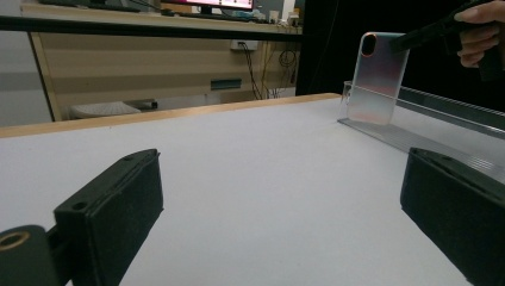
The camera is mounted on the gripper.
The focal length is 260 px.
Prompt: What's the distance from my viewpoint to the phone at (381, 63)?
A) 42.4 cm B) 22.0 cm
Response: A)

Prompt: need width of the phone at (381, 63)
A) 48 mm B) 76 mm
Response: B)

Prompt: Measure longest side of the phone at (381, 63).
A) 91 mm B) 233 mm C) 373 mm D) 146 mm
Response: D)

